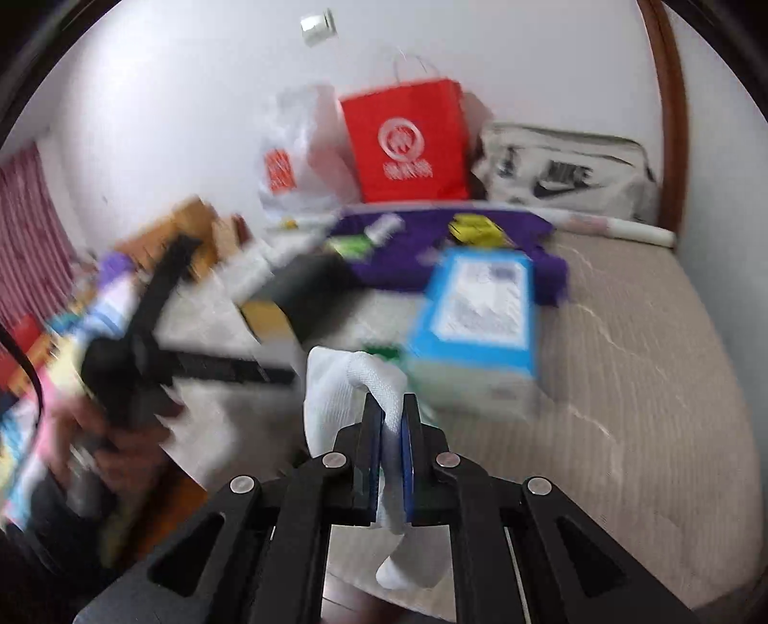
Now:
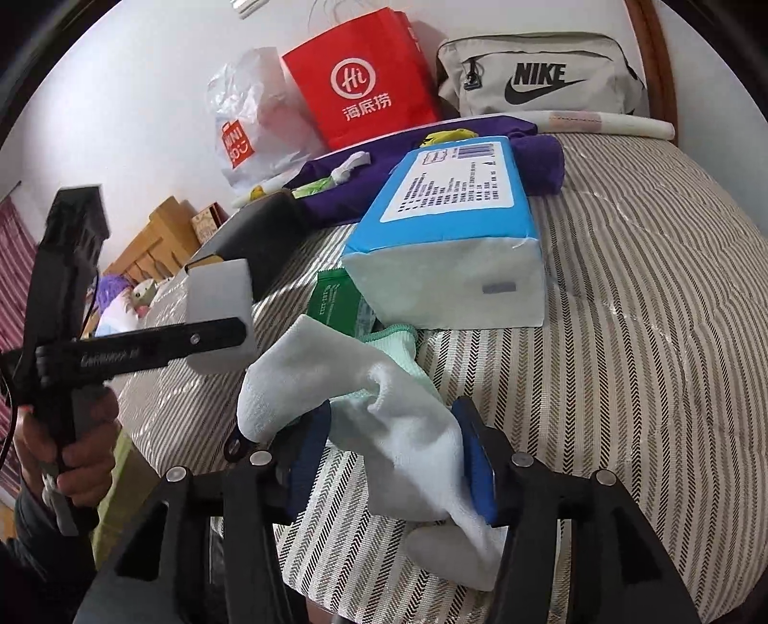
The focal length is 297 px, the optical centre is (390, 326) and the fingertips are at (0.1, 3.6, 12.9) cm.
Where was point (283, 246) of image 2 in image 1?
[324, 300]
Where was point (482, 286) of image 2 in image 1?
[492, 393]
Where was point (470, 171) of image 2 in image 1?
[498, 297]
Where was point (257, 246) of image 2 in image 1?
[306, 301]
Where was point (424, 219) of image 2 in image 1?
[462, 340]
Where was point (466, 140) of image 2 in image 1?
[496, 252]
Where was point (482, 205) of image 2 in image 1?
[504, 341]
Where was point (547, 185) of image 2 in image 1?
[552, 301]
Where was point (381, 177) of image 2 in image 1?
[420, 262]
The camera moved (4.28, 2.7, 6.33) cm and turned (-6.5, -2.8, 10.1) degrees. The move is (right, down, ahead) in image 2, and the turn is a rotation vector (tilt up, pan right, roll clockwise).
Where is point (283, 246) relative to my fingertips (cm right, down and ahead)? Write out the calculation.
Match in image 1: (324, 300)
Lens distortion: too large to triangulate
Depth ≈ 27.9 cm
Right of the camera ≈ -10.8 cm
Down from the camera ≈ -8.1 cm
From the fingertips = (right, down, depth) - fingertips = (-10.8, -8.1, 27.9) - (0.1, 3.6, 12.9) = (-10.9, -11.7, 15.0) cm
Would the fingertips close on that exact spot? no
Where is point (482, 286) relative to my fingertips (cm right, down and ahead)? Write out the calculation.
Match in image 1: (492, 393)
Lens distortion: too large to triangulate
Depth ≈ 12.4 cm
Right of the camera ≈ 4.0 cm
Down from the camera ≈ -1.7 cm
From the fingertips = (right, down, depth) - fingertips = (4.0, -1.7, 12.4) - (0.1, 3.6, 12.9) = (3.9, -5.3, -0.5) cm
Would the fingertips close on that exact spot? no
